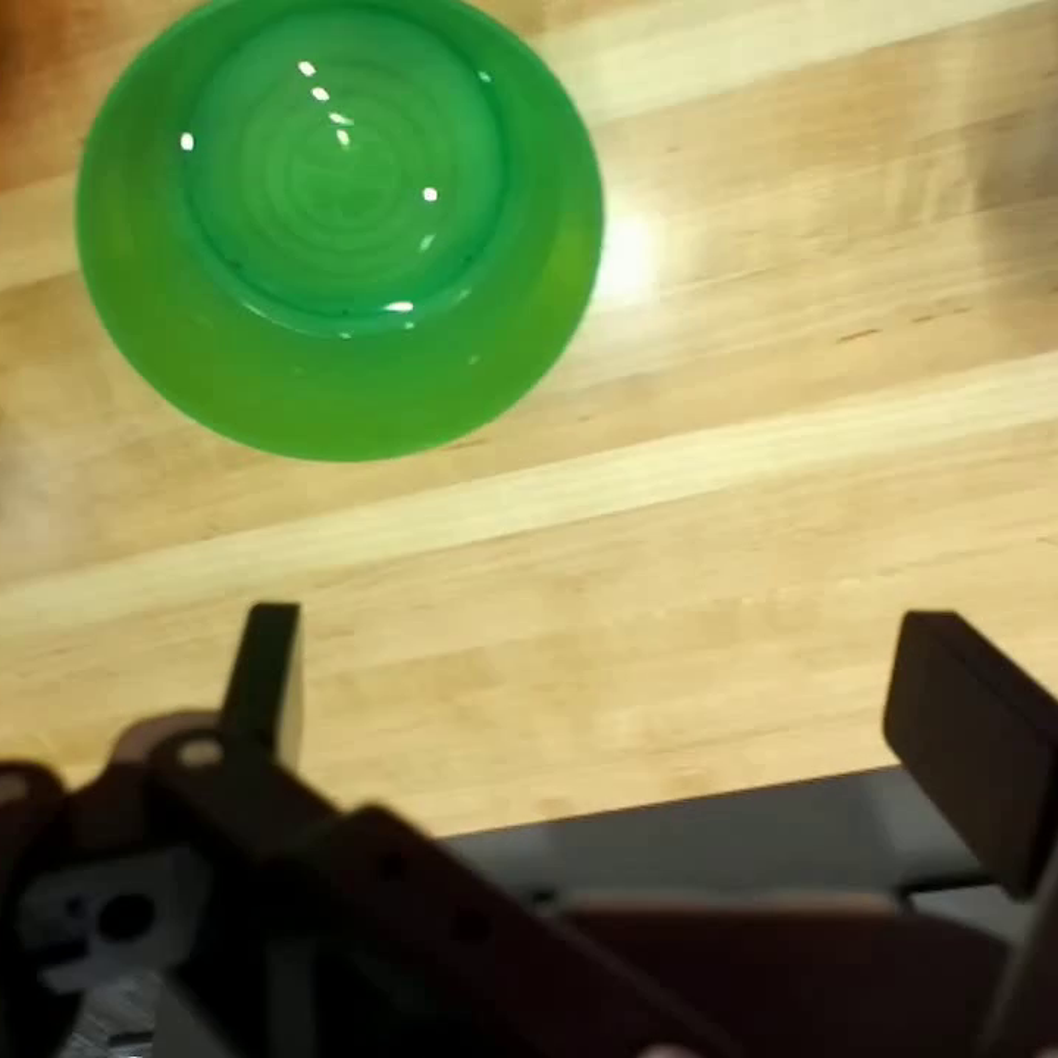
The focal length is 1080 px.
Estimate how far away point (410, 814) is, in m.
0.482
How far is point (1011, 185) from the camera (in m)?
0.287
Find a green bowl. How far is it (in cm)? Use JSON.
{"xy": [338, 210], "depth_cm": 29.1}
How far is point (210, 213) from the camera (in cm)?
29.2
